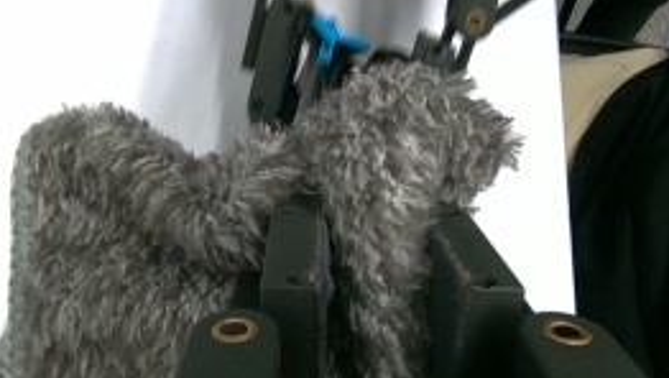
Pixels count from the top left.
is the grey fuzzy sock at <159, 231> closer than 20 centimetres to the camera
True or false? True.
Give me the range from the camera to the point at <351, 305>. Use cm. About 8.4 centimetres.
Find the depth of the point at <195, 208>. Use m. About 0.090 metres.
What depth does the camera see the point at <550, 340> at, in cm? About 6.7 centimetres.
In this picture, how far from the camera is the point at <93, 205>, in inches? About 3.6 inches.
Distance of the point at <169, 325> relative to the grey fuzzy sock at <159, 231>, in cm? About 1.6 centimetres.
